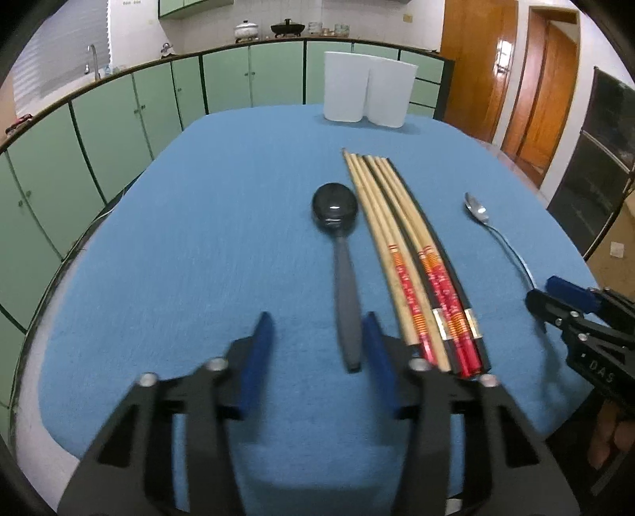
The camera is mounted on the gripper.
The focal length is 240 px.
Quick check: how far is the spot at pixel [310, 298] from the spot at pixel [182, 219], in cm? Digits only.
13.2
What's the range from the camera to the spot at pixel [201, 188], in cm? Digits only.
21.5
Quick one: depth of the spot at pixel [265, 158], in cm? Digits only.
25.3
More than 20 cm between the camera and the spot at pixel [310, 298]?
No.
